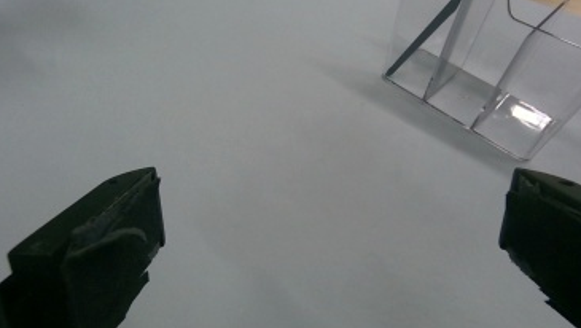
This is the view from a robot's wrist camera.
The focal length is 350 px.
Find the depth of the pen @ [425, 34]. Answer in centimeters. Round it. Tell me briefly.
Answer: I'd say 23 cm.
Estimate the distance from the camera to the organiser @ [500, 61]. Answer in centimeters. Round it. Tell me briefly.
Answer: Roughly 21 cm.
Identify whichever of the spot at pixel [179, 180] and the spot at pixel [384, 10] lies farther from the camera. Tell me briefly.
Answer: That would be the spot at pixel [384, 10].
